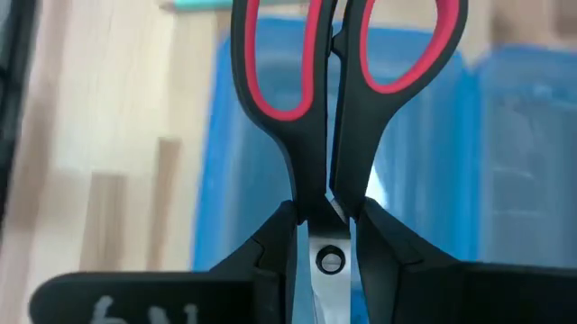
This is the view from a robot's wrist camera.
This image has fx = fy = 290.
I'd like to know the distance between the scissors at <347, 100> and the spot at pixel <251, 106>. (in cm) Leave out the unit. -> 2.7
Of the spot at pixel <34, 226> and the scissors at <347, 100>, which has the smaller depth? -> scissors at <347, 100>
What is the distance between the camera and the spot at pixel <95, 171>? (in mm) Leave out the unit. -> 191
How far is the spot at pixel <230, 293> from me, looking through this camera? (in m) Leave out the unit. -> 0.036
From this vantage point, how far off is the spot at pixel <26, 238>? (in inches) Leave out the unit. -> 7.2
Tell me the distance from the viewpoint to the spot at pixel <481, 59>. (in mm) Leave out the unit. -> 194
